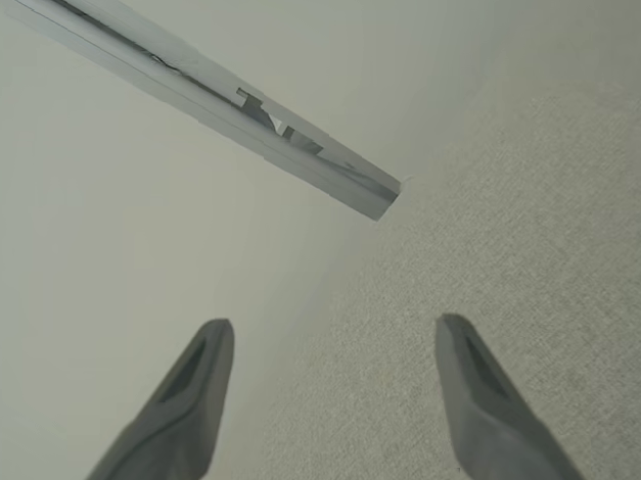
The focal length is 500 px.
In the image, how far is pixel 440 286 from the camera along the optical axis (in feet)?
0.964

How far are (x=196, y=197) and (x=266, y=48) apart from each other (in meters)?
0.221

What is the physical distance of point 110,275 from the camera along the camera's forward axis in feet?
2.533

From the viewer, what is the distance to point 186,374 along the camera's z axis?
9.1cm

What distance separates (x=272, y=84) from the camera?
66.5 centimetres

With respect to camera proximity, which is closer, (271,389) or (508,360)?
(508,360)

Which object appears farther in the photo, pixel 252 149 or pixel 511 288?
pixel 252 149

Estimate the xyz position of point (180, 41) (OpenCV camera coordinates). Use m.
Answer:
(-0.171, -0.242, 0.640)

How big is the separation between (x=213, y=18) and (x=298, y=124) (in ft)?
0.522

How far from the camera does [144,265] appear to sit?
76.7 cm

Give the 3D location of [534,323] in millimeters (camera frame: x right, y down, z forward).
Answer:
(94, 36, 216)

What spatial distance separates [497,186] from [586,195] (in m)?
0.070

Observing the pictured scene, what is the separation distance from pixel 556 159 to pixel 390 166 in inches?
18.07

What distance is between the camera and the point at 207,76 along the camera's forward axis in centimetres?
66.1

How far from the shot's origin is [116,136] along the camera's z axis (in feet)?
2.242

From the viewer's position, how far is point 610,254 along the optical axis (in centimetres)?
20.0

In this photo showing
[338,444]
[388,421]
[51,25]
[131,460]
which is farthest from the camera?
[51,25]

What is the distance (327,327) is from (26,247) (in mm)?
560

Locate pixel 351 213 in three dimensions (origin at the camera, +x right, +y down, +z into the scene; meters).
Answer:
(0.045, -0.038, 0.740)

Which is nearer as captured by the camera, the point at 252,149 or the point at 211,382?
the point at 211,382

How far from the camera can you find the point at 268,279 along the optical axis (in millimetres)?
782

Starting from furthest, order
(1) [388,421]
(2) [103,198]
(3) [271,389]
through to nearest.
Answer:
(2) [103,198]
(3) [271,389]
(1) [388,421]

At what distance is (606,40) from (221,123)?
19.58 inches
